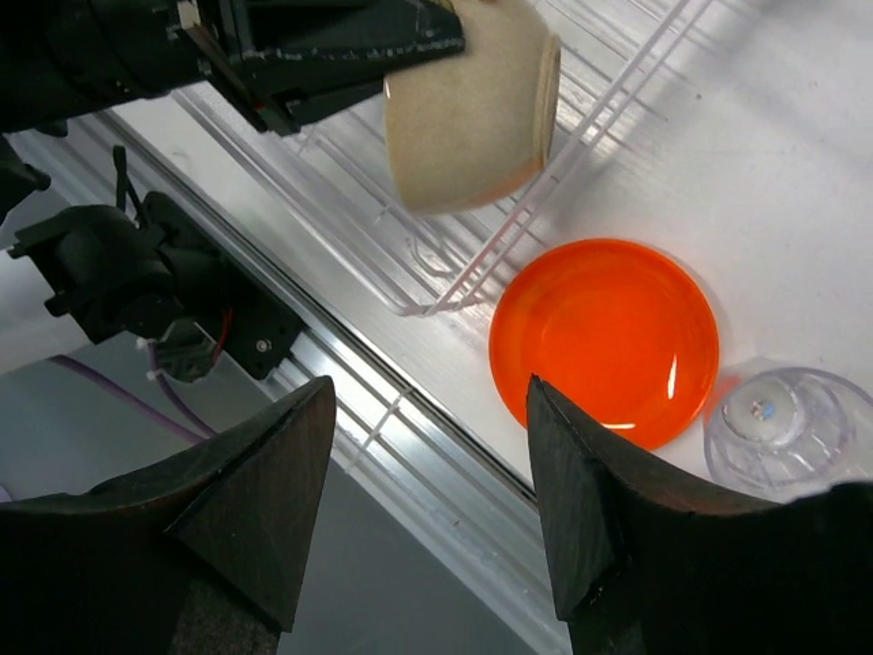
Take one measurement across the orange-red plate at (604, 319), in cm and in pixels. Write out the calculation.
Physical size ~ 14.9 cm
Edges: (494, 318), (718, 360)
Apparent size = sqrt((718 - 494)**2 + (360 - 318)**2) = 228 px
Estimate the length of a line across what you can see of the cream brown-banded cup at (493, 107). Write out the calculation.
Physical size ~ 7.4 cm
Edges: (386, 107), (555, 107)
Apparent size = 555 - 386 = 169 px
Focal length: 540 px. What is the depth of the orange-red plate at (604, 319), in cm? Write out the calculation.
Distance = focal length * physical size / apparent size = 540 * 14.9 / 228 = 35.3 cm
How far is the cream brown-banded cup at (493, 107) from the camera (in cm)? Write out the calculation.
Distance = focal length * physical size / apparent size = 540 * 7.4 / 169 = 23.6 cm
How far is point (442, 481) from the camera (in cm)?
43.1
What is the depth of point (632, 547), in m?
0.063
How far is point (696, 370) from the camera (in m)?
0.348
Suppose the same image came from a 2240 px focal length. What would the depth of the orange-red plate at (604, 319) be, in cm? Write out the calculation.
Distance = focal length * physical size / apparent size = 2240 * 14.9 / 228 = 146.4 cm
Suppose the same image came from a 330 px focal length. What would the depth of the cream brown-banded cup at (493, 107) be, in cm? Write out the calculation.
Distance = focal length * physical size / apparent size = 330 * 7.4 / 169 = 14.4 cm
